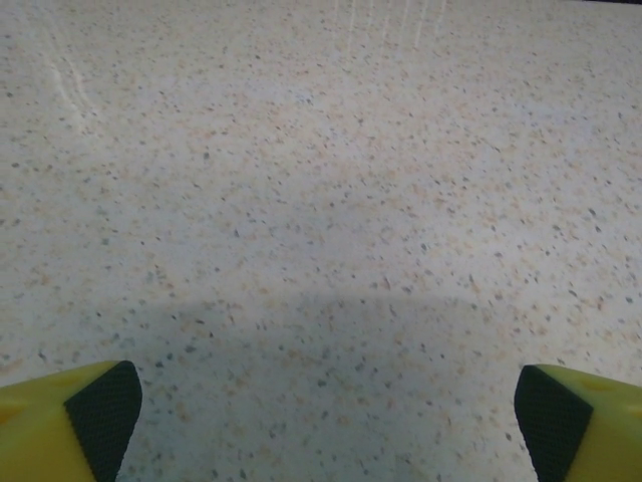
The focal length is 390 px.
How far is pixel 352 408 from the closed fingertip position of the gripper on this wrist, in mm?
60

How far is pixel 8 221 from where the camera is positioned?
0.616 ft

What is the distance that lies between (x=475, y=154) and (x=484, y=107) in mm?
49

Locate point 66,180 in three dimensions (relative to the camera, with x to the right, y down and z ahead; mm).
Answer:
(-135, -32, 205)

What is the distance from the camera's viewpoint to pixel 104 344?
154 millimetres

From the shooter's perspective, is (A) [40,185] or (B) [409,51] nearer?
(A) [40,185]

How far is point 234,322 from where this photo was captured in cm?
16.2

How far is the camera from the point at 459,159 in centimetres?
22.8

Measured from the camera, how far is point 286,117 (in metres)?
0.24

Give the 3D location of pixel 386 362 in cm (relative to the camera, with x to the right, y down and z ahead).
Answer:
(2.6, 4.8, 15.6)

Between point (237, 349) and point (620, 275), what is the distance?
0.18 meters

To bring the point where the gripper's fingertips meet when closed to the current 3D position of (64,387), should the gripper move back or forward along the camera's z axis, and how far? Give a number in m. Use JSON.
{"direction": "back", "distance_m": 0.017}

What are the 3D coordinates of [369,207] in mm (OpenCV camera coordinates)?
(25, -17, 203)

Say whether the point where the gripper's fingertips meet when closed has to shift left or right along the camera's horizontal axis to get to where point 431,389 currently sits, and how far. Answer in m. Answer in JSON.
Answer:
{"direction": "right", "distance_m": 0.042}

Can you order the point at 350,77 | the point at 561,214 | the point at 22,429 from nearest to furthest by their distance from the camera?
1. the point at 22,429
2. the point at 561,214
3. the point at 350,77

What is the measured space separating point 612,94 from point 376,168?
196 mm

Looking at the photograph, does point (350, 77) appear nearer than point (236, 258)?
No

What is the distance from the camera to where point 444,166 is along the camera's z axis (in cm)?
22.4

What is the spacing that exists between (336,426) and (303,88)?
0.21m

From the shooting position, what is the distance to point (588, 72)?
29.3cm

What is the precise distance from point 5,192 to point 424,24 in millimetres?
320

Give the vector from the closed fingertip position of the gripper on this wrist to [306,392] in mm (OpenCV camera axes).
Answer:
(-7, 23, 54)

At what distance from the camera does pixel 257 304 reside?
168mm

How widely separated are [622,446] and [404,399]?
92 millimetres

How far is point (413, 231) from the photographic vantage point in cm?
19.5

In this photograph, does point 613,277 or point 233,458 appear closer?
point 233,458

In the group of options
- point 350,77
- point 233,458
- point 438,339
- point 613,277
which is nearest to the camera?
point 233,458
